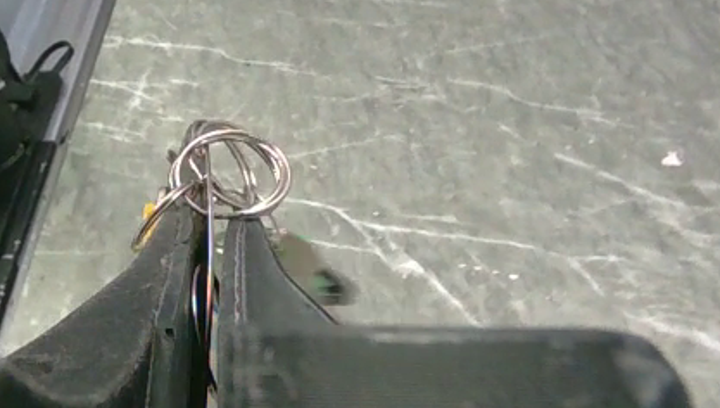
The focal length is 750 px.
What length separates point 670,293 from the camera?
0.449 metres

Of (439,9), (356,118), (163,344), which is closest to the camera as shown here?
(163,344)

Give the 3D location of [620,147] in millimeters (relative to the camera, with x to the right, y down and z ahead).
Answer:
(168, -38, 520)

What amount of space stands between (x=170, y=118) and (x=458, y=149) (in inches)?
8.98

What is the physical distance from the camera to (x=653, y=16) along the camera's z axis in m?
0.599

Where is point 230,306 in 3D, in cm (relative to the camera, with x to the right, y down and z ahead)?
(-1.6, 1.3, 9.4)

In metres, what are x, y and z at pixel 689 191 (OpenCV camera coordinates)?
(0.198, -0.010, 0.492)

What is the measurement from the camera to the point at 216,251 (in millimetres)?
118

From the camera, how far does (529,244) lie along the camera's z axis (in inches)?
18.86

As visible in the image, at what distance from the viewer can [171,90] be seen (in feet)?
1.995

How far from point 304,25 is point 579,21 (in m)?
0.221

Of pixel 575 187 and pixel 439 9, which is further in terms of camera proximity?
pixel 439 9

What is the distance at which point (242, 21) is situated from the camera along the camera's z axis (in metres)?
0.656

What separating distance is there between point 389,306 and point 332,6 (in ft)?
1.009

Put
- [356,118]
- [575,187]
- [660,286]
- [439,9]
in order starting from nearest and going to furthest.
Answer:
[660,286]
[575,187]
[356,118]
[439,9]

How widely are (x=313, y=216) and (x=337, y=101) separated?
112 mm

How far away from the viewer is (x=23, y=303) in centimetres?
48.6

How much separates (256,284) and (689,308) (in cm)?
39.3

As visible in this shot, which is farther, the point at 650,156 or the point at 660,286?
the point at 650,156

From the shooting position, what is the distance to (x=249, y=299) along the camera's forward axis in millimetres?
95

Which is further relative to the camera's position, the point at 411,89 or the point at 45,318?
the point at 411,89

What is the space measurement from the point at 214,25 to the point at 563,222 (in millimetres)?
352

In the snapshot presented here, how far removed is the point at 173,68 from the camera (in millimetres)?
626
